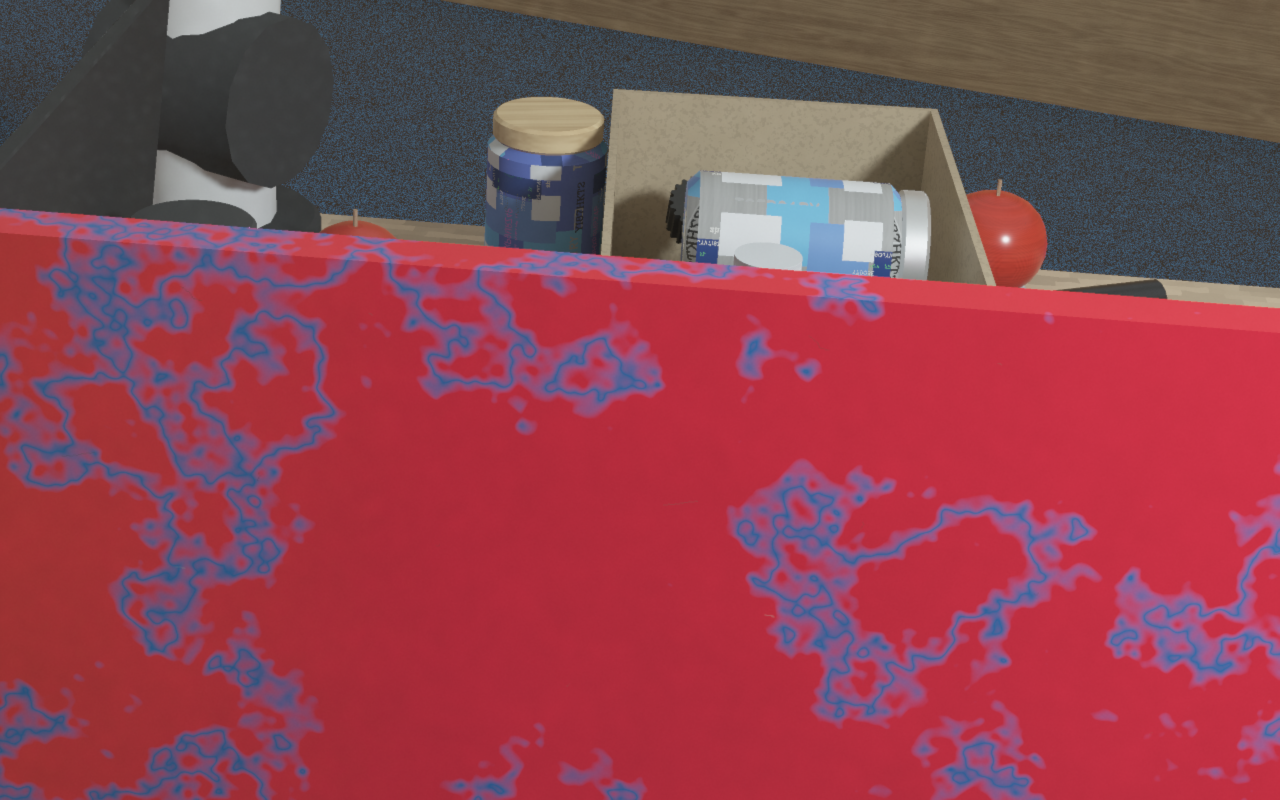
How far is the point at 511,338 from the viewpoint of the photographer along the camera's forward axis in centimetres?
70.3

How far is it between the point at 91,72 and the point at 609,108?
9.187ft

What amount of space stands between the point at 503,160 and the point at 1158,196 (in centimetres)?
248.4

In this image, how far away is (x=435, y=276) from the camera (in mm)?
695

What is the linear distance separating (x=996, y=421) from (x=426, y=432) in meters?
0.184

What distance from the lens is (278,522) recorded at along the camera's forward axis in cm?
73.7

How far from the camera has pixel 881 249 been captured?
44.83 inches

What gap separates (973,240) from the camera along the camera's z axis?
1.166 m

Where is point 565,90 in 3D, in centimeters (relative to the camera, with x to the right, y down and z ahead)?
(-13.2, -54.8, 390.3)

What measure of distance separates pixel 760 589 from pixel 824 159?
67.1cm

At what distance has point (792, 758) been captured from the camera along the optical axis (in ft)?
2.517

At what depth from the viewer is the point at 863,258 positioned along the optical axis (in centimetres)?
113.9

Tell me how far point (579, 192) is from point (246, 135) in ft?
0.647

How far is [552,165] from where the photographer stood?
1295mm

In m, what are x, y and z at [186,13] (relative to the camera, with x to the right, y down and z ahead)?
(-0.262, -0.224, 1.276)

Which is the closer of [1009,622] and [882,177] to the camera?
[1009,622]

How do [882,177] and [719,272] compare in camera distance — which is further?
[882,177]

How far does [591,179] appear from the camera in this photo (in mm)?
1312

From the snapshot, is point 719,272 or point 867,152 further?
point 867,152

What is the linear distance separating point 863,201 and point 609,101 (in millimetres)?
2755

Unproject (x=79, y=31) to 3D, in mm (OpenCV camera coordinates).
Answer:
(-1027, -675, 4039)
